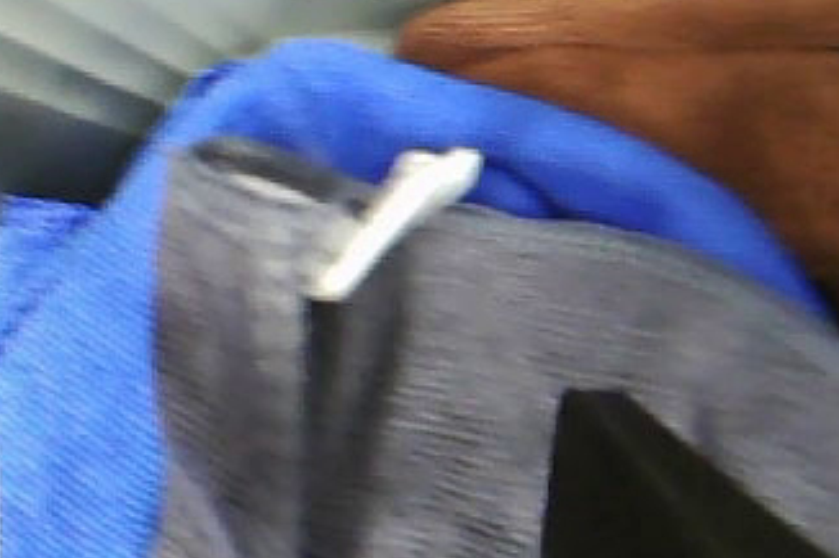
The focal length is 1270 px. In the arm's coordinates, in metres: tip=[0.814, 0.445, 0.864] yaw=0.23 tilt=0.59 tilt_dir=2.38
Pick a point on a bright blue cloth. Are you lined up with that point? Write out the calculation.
Bright blue cloth: at (65, 441)
Spot straight below the gripper: (376, 440)
Error right in the picture ~ -0.044 m
Error up in the picture ~ -0.002 m
Picture right, in the arm's axes = (cos(yaw), sin(yaw)) = (cos(0.23), sin(0.23)) = (0.974, 0.228)
Picture up, in the arm's axes = (-sin(yaw), cos(yaw)) = (-0.228, 0.974)
Move = error right * picture right + error up * picture up = -0.044 * (0.974, 0.228) + (-0.002) * (-0.228, 0.974) = (-0.042, -0.012) m
Goal = tip + move = (0.814, 0.445) + (-0.042, -0.012) = (0.772, 0.433) m
Distance to move = sqrt((-0.042)**2 + (-0.012)**2) = 0.044 m
Lined up (within 0.02 m)? 0.044 >= 0.02, so no
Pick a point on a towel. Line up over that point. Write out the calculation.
Towel: at (425, 495)
Spot straight below the gripper: (376, 440)
Error right in the picture ~ 0.005 m
Error up in the picture ~ -0.007 m
Picture right, in the arm's axes = (cos(yaw), sin(yaw)) = (cos(0.23), sin(0.23)) = (0.974, 0.228)
Picture up, in the arm's axes = (-sin(yaw), cos(yaw)) = (-0.228, 0.974)
Move = error right * picture right + error up * picture up = 0.005 * (0.974, 0.228) + (-0.007) * (-0.228, 0.974) = (0.006, -0.006) m
Goal = tip + move = (0.814, 0.445) + (0.006, -0.006) = (0.820, 0.439) m
Distance to move = sqrt(0.006**2 + (-0.006)**2) = 0.008 m
Lined up before moving (within 0.02 m)? 0.008 < 0.02, so yes
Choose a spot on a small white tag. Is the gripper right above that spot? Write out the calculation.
Small white tag: at (384, 214)
Spot straight below the gripper: (376, 440)
Error right in the picture ~ 0.005 m
Error up in the picture ~ 0.027 m
Picture right, in the arm's axes = (cos(yaw), sin(yaw)) = (cos(0.23), sin(0.23)) = (0.974, 0.228)
Picture up, in the arm's axes = (-sin(yaw), cos(yaw)) = (-0.228, 0.974)
Move = error right * picture right + error up * picture up = 0.005 * (0.974, 0.228) + 0.027 * (-0.228, 0.974) = (-0.001, 0.027) m
Goal = tip + move = (0.814, 0.445) + (-0.001, 0.027) = (0.813, 0.472) m
Distance to move = sqrt((-0.001)**2 + 0.027**2) = 0.027 m
Lined up (within 0.02 m)? 0.027 >= 0.02, so no
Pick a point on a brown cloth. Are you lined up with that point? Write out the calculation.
Brown cloth: at (837, 132)
Spot straight below the gripper: (376, 440)
Error right in the picture ~ 0.059 m
Error up in the picture ~ 0.042 m
Picture right, in the arm's axes = (cos(yaw), sin(yaw)) = (cos(0.23), sin(0.23)) = (0.974, 0.228)
Picture up, in the arm's axes = (-sin(yaw), cos(yaw)) = (-0.228, 0.974)
Move = error right * picture right + error up * picture up = 0.059 * (0.974, 0.228) + 0.042 * (-0.228, 0.974) = (0.048, 0.054) m
Goal = tip + move = (0.814, 0.445) + (0.048, 0.054) = (0.862, 0.499) m
Distance to move = sqrt(0.048**2 + 0.054**2) = 0.072 m
Lined up (within 0.02 m)? 0.072 >= 0.02, so no
